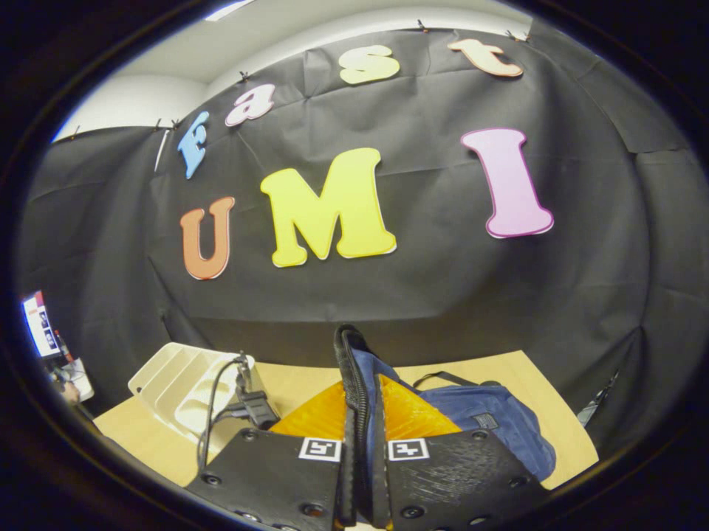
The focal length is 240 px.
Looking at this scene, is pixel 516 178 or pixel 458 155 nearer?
pixel 516 178

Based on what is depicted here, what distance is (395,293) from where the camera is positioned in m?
0.56

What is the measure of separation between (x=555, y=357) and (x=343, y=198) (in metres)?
0.77

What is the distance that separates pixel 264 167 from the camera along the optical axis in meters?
0.65

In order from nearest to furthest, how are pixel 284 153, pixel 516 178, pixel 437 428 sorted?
pixel 437 428, pixel 516 178, pixel 284 153

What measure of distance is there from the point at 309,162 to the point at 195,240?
1.753 feet

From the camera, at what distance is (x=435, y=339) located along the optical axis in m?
0.57

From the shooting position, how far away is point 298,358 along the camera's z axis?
2.276ft

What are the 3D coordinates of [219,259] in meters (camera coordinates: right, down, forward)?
(-0.452, -0.035, 0.728)

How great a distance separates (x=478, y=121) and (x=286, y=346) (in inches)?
35.68

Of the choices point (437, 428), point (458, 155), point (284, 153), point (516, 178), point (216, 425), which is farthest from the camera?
point (284, 153)

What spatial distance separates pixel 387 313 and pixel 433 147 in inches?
18.84

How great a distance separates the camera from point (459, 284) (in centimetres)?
51.3

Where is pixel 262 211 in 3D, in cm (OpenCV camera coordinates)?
(-26.9, -18.6, 66.5)

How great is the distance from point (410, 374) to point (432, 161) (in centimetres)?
61.7

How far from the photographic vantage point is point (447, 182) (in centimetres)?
49.7

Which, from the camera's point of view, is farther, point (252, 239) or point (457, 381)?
point (252, 239)

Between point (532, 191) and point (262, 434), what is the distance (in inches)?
23.98

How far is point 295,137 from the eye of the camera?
2.018ft

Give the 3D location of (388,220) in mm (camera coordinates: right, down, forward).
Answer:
(79, -119, 551)

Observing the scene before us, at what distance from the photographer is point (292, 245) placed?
2.096 feet

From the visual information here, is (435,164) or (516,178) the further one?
(435,164)

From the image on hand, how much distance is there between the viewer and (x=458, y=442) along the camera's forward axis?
0.178 ft
